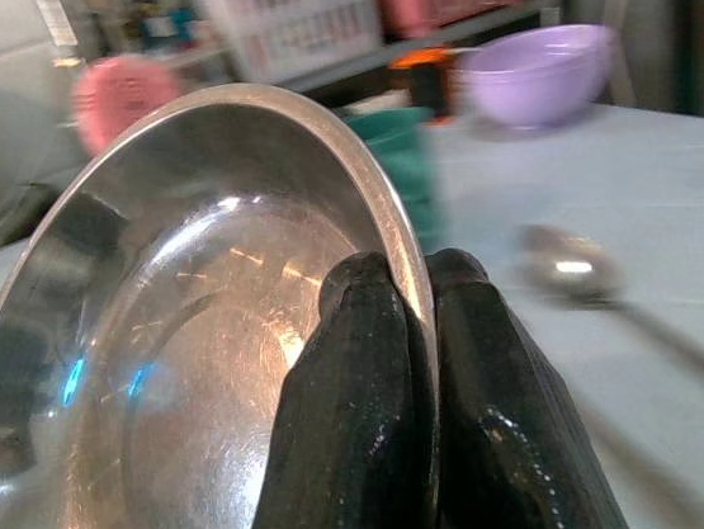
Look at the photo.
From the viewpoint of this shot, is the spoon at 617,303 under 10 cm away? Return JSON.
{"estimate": false}
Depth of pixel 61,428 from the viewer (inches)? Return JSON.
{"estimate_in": 6.7}
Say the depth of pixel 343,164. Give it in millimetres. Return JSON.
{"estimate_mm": 96}
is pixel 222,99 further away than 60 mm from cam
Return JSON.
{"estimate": true}
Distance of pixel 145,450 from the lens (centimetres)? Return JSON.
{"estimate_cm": 15.3}
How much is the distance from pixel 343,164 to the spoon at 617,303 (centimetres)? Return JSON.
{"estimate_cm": 26.0}
